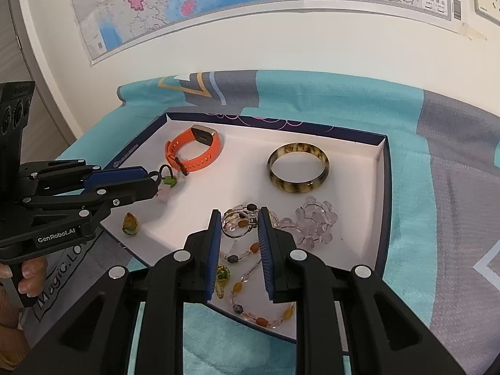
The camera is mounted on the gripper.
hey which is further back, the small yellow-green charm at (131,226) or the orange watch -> The orange watch is the farther one.
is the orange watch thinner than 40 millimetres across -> no
